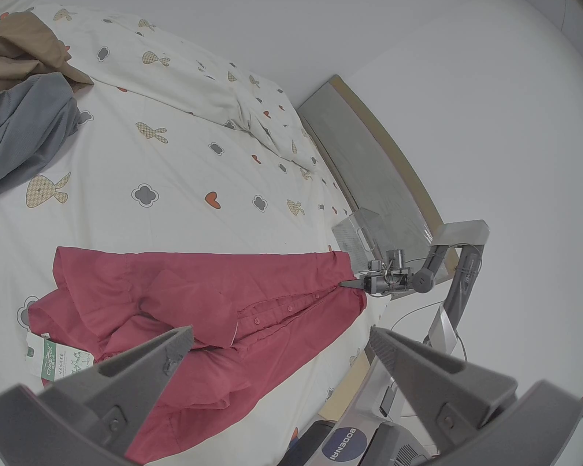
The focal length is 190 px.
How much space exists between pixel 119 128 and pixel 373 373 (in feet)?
2.65

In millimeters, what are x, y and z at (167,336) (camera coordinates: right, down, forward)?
(-56, 48, 69)

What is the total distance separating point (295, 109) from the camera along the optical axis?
1.30 meters

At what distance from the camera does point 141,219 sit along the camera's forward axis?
253 millimetres

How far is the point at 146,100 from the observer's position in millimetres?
348

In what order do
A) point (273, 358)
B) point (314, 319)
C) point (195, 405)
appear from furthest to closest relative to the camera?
point (314, 319)
point (273, 358)
point (195, 405)

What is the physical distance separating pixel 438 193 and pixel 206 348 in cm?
128.9

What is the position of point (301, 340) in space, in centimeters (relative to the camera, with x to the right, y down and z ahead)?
(2.2, 22.0, 35.9)

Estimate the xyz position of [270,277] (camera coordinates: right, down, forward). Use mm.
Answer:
(-42, 91, 383)

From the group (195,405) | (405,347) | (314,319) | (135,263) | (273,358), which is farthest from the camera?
(314,319)

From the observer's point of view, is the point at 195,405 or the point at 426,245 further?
the point at 426,245

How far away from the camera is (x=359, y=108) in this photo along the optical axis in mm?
1086

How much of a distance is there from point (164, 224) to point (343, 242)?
624 mm

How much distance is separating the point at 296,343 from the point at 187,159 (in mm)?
461

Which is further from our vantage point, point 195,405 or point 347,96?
point 347,96

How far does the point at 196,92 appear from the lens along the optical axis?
1.442ft

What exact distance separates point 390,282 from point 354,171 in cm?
82.3

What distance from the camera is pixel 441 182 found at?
0.95 m

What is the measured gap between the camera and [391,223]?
3.282ft

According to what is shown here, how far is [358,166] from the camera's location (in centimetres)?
108.6

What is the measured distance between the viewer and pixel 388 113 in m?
1.07

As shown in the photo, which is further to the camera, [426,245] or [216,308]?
[426,245]

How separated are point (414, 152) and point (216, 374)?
4.459 feet
